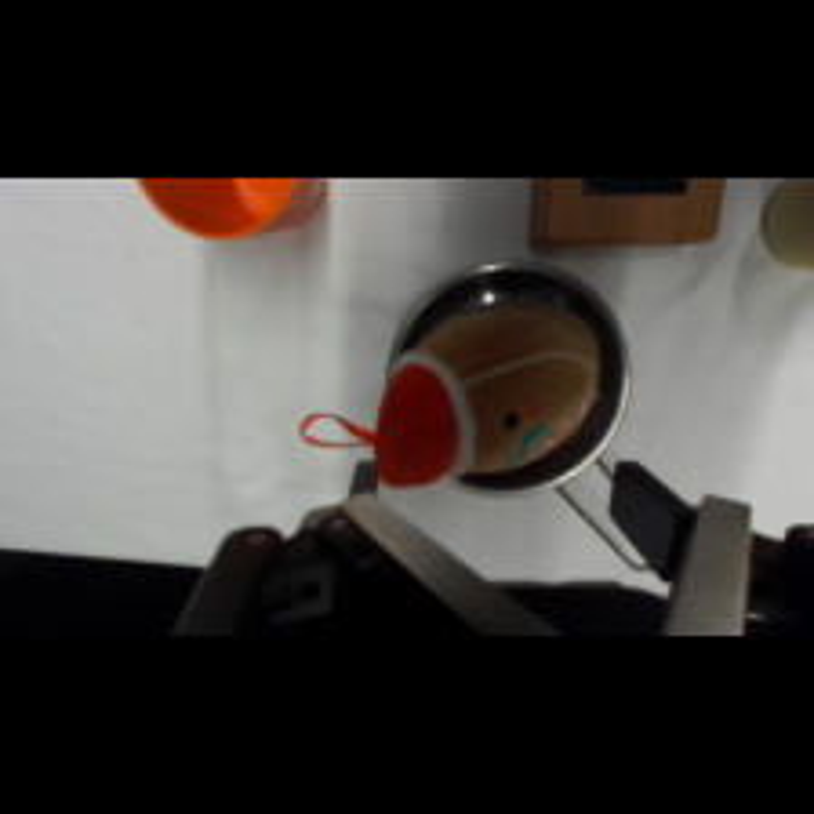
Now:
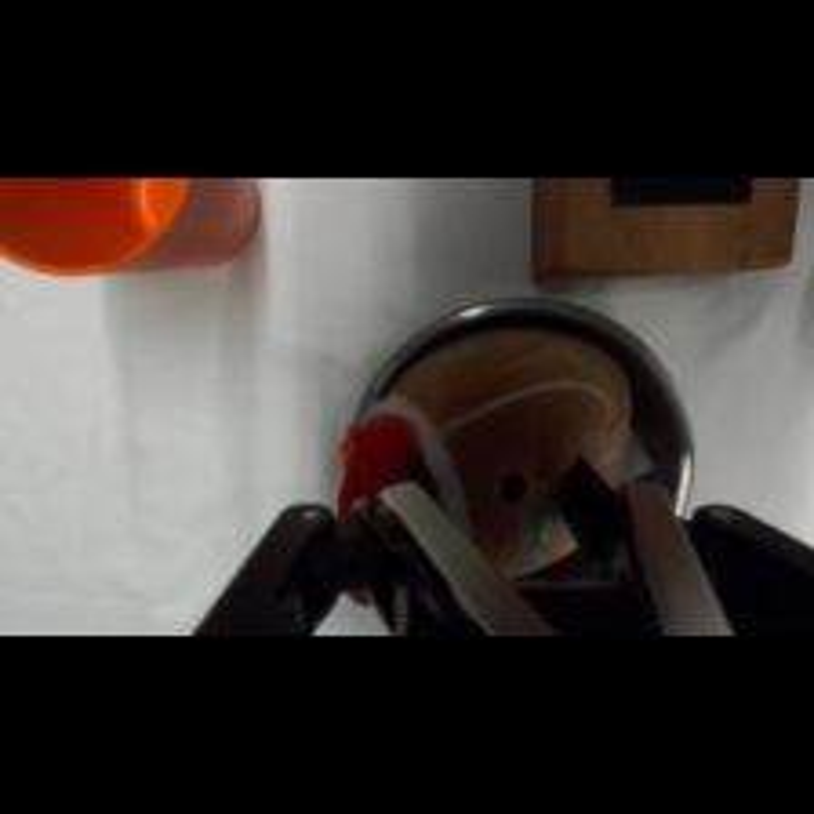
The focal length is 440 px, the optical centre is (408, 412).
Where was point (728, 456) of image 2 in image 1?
[671, 386]
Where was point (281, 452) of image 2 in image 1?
[334, 373]
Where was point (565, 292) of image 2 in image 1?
[549, 257]
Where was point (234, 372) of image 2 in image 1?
[301, 311]
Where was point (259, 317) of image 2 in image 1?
[321, 270]
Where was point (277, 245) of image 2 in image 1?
[337, 214]
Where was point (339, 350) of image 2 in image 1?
[380, 296]
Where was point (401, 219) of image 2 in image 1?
[431, 196]
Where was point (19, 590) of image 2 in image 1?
[141, 469]
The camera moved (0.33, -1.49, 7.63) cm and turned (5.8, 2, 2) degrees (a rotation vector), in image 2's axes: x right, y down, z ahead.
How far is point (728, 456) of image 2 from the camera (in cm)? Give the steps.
Same point in image 1: (671, 386)
Lens distortion: small
With the camera's turn undone = (671, 386) rotated by (-5.8, -2, -2) degrees = (650, 422)
Shift in x = 650 − 728 = -78 px
Pixels from centre = 650 − 408 = 242 px
Depth = (focal length × move right − pixels from centre × move ahead) ÷ shift = (440 × 0.33 − 242 × 7.63) ÷ (-78) = (145.2 − 1846.46) ÷ (-78) = -1701.26 ÷ (-78) = 21.8 cm
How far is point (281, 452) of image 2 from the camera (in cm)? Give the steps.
Same point in image 1: (334, 373)
Lens distortion: small
With the camera's turn undone = (334, 373) rotated by (-5.8, -2, -2) degrees = (318, 420)
Shift in x = 318 − 281 = 37 px
Pixels from centre = 318 − 408 = -90 px
Depth = (focal length × move right − pixels from centre × move ahead) ÷ shift = (440 × 0.33 − (-90) × 7.63) ÷ 37 = (145.2 − (-686.7)) ÷ 37 = 831.9 ÷ 37 = 22.5 cm
